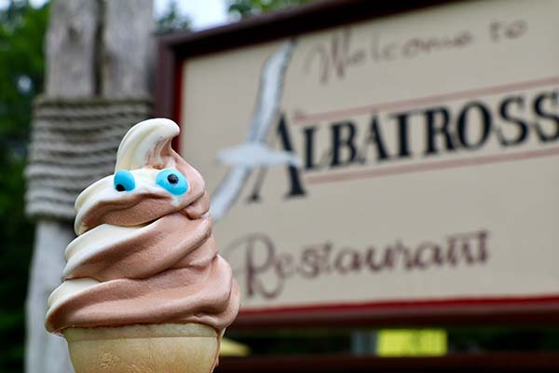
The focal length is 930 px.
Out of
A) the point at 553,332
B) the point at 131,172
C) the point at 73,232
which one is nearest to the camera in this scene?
the point at 131,172

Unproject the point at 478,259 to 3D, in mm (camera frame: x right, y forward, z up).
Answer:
(792, 3691, -291)

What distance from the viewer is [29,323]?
400 centimetres

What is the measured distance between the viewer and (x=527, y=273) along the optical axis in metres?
3.59

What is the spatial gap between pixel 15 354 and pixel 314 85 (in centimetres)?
834

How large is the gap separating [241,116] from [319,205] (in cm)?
67

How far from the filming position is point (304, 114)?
14.1 ft

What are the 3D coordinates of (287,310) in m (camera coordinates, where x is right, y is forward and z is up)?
(0.03, 4.09, -0.55)

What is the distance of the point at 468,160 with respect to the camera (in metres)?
3.81

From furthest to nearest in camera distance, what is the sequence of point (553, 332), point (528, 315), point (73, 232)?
1. point (553, 332)
2. point (73, 232)
3. point (528, 315)

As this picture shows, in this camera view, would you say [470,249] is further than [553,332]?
No

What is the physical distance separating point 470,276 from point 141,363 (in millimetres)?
2202

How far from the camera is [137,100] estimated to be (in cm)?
423

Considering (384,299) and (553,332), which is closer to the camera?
(384,299)

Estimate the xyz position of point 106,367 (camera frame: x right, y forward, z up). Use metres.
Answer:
(-0.33, 1.77, -0.35)

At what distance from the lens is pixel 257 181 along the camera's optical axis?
437 cm

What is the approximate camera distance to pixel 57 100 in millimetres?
4176

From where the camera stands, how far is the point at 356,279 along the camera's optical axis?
3973 mm

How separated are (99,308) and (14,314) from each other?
414 inches

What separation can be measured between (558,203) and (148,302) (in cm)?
223

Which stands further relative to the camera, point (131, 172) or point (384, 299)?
point (384, 299)

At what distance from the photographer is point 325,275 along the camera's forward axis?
13.3 ft

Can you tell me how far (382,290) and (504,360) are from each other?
0.58m
